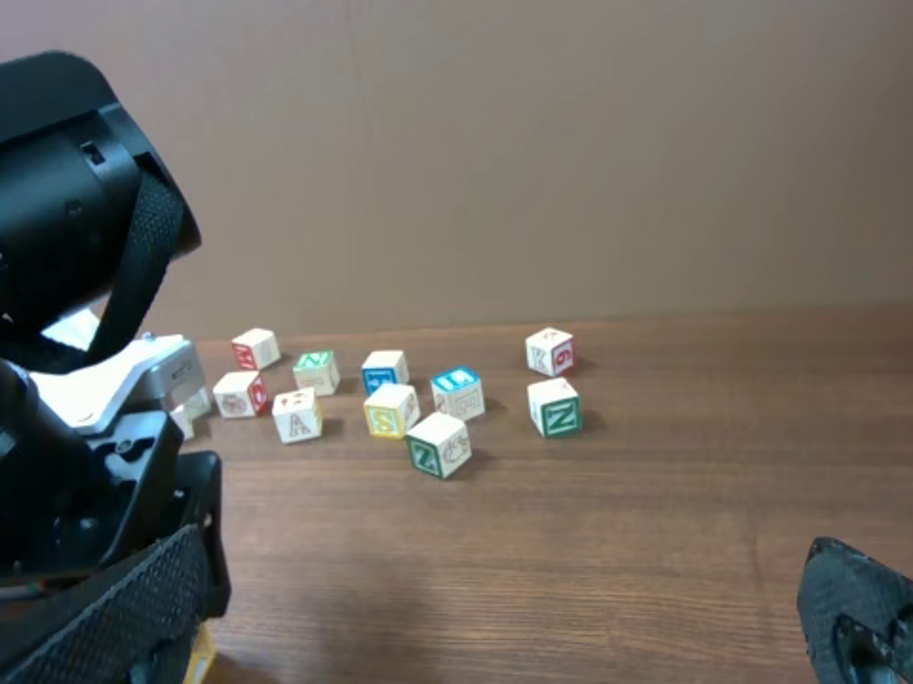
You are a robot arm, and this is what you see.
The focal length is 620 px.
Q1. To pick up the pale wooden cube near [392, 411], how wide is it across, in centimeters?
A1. Best guess: 4.1 centimeters.

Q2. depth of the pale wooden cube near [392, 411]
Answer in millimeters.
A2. The camera is 463 millimeters from the pale wooden cube near [392, 411].

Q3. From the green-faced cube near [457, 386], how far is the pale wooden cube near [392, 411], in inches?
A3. It comes to 2.0 inches.

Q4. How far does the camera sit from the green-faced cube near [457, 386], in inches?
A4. I'd say 18.7 inches.

